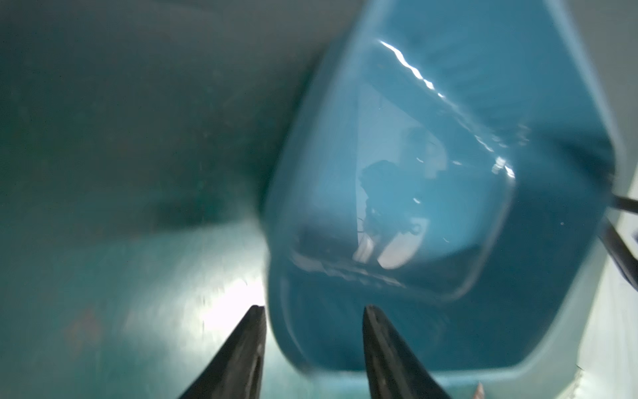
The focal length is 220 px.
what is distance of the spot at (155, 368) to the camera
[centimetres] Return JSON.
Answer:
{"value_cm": 12.1}
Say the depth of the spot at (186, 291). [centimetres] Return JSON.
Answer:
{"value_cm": 11.9}
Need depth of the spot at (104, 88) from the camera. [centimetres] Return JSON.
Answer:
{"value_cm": 8.8}
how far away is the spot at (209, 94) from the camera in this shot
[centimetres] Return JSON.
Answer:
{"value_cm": 10.3}
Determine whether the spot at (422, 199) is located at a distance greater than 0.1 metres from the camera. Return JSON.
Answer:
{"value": true}
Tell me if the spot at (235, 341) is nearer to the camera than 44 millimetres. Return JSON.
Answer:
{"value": false}
